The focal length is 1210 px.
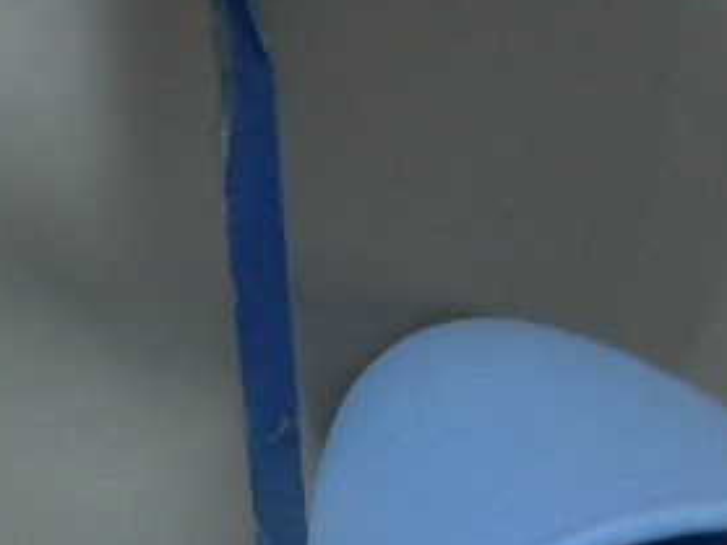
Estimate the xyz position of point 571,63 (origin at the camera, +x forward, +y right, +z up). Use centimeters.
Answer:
(21.7, 3.6, 3.7)

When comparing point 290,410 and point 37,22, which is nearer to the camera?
point 37,22

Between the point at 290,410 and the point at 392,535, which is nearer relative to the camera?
the point at 392,535

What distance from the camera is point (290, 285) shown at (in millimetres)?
219

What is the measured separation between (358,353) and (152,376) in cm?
3.8

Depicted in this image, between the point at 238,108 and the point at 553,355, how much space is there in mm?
67

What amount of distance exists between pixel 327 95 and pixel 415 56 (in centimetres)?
1.7

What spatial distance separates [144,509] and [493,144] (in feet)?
0.308

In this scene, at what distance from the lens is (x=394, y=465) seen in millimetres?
176

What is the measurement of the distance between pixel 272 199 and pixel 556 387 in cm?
6.0

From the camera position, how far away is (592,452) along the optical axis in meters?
0.161

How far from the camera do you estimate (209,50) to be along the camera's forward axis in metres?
0.202

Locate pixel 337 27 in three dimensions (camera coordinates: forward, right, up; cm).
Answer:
(20.6, -0.5, 4.2)

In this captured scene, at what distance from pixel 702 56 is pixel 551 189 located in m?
0.035

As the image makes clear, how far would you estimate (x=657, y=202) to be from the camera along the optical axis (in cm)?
22.9

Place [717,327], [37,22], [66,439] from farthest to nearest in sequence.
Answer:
1. [717,327]
2. [66,439]
3. [37,22]

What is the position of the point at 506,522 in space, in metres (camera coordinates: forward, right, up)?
(0.146, 0.017, -0.030)

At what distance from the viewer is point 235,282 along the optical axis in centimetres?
21.6

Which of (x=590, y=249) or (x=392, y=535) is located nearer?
(x=392, y=535)

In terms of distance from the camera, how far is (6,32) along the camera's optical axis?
0.194m

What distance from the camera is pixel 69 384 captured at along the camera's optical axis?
21.5 cm

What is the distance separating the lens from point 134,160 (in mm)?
205

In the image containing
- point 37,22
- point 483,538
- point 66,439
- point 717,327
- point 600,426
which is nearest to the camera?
point 483,538
